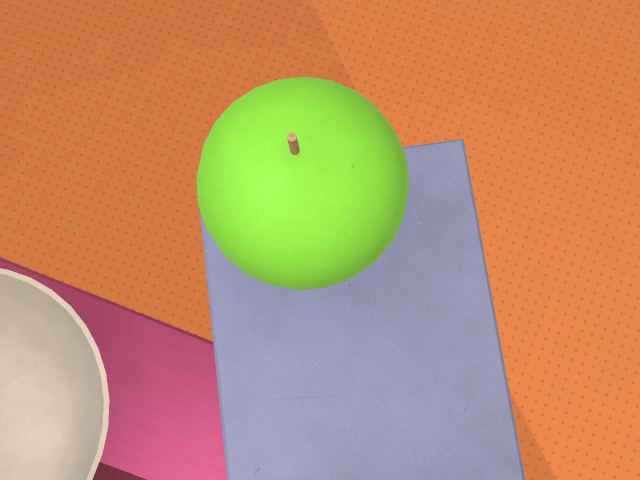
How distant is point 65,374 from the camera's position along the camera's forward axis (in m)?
0.536

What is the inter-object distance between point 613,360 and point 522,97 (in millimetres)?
439

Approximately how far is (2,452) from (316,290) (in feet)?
1.042

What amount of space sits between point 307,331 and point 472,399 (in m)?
0.054

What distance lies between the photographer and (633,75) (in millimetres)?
1513

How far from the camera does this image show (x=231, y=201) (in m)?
0.249

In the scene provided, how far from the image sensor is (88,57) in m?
1.576

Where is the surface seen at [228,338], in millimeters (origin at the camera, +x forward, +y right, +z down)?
(291, -28, 31)

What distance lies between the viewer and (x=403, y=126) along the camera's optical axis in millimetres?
1513

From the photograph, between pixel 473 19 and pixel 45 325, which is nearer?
pixel 45 325

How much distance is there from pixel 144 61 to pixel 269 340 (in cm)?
134.9

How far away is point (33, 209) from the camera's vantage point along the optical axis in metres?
1.513

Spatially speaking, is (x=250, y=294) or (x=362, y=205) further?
(x=250, y=294)

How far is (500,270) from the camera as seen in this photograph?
144.5 cm

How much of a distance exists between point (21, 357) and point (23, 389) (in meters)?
0.019

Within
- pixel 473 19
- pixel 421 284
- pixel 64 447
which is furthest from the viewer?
pixel 473 19

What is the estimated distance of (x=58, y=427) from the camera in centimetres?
53.4

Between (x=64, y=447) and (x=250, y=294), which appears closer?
(x=250, y=294)

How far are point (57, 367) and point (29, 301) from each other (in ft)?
0.139

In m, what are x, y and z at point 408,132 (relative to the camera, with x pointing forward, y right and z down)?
(1.510, 0.142, -0.173)

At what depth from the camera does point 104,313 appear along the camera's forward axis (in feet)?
1.820

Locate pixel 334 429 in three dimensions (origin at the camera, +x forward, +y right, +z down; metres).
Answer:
(0.282, 0.004, 0.057)

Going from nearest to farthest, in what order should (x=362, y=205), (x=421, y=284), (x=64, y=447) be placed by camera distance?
(x=362, y=205)
(x=421, y=284)
(x=64, y=447)
